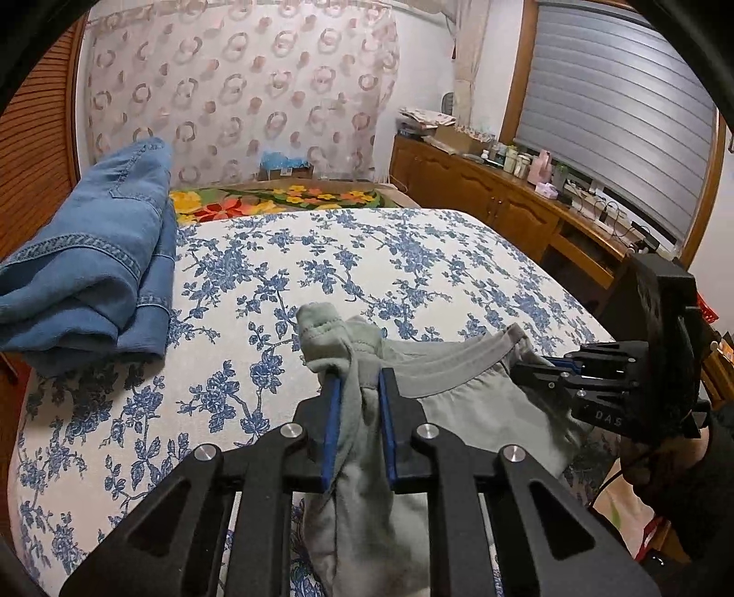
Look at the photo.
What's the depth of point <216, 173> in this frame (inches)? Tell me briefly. The camera is separated from point <216, 173> by 61.9 inches.
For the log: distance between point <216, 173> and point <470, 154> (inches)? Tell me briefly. As the crow flies, point <216, 173> to point <470, 154> is 65.3 inches.
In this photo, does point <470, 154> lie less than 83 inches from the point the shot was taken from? yes
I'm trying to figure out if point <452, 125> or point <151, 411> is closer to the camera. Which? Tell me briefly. Comparing how far point <452, 125> and point <151, 411> are from the camera, the nearer is point <151, 411>.
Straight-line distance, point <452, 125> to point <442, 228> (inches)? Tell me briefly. The direct distance between point <452, 125> and point <442, 228> works out to 70.6 inches.
